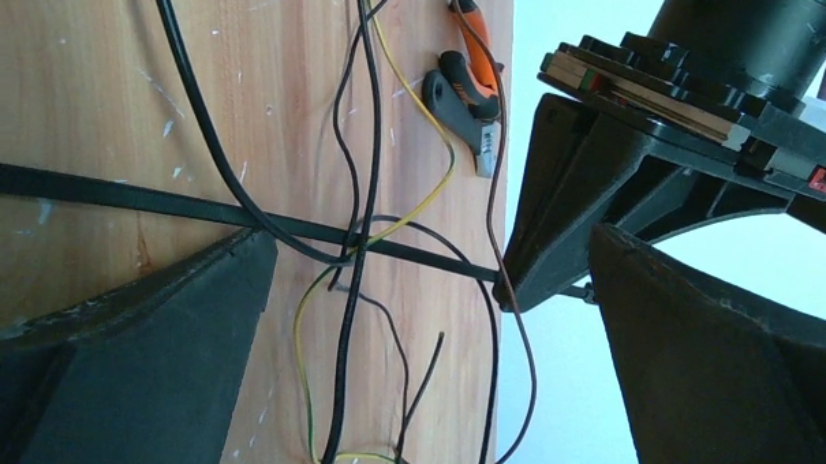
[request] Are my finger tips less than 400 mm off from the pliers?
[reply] Yes.
